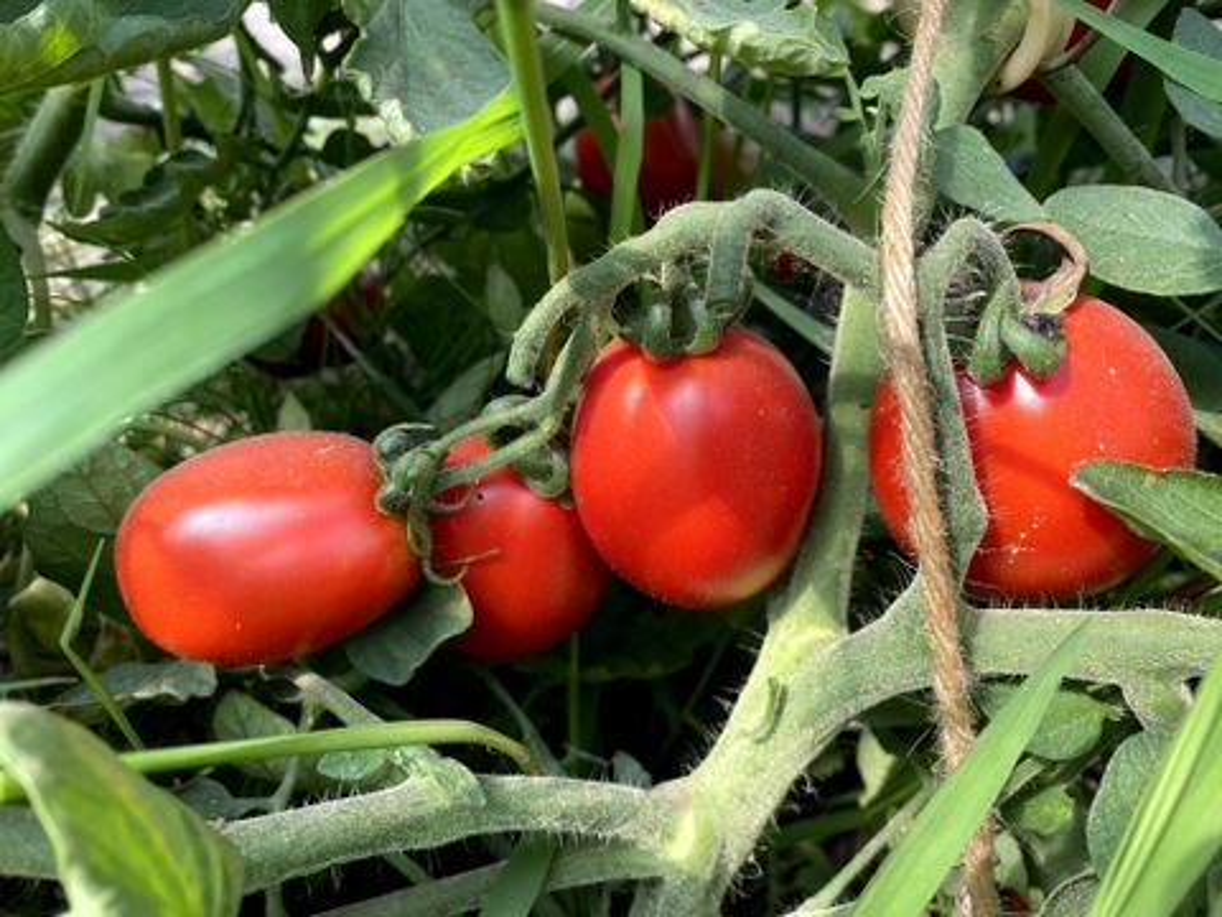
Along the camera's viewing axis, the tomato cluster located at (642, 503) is 43.3 cm out.
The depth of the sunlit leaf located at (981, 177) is 43.4 cm.
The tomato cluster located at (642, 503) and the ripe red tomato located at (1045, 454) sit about 7.0 cm from each other.
